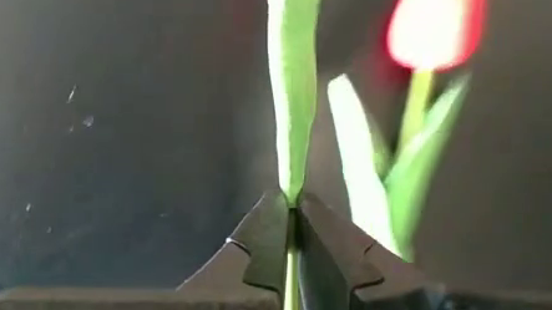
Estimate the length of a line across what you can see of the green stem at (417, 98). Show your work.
Real span ≈ 3.5 cm
Edges: (408, 143), (424, 70)
Apparent span = sqrt((424 - 408)^2 + (143 - 70)^2) = 75 px
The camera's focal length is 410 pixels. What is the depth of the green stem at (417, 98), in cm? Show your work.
Distance = focal length * real span / apparent span = 410 * 3.5 / 75 = 19.1 cm
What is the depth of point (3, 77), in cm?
17.6
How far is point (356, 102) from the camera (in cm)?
18.3
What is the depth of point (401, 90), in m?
0.19
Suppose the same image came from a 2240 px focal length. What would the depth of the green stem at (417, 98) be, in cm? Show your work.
Distance = focal length * real span / apparent span = 2240 * 3.5 / 75 = 104.5 cm
